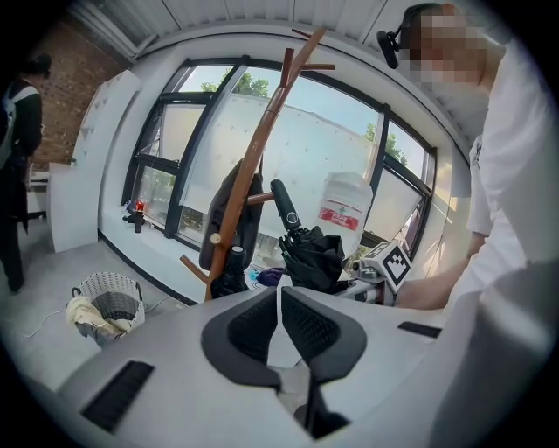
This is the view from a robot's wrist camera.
The surface at <251, 194> — depth?
A) 0.545 meters
B) 0.289 meters
Answer: B)
Camera-to-surface at <275, 262> range?
A) 2.854 meters
B) 6.131 meters
C) 1.328 meters
Answer: C)
Work out whether the umbrella at <310, 254> or the pole at <248, 166> is the more distant one.
A) the umbrella
B) the pole
Answer: B)
0.34 meters: is the surface at <297, 263> farther than that from the camera?
A) Yes
B) No
Answer: B)
How far into the scene is the surface at <214, 156>, counting from the camera?
A) 11.418 meters
B) 1.106 meters
C) 5.244 meters
D) 2.408 meters
Answer: B)
Estimate the camera's range to the surface at <292, 228>.
A) 0.847 meters
B) 0.220 meters
C) 0.540 meters
D) 0.345 meters
Answer: B)
What depth does the camera see the surface at <327, 125> at?
A) 1.082 meters
B) 0.653 meters
C) 0.394 meters
Answer: A)
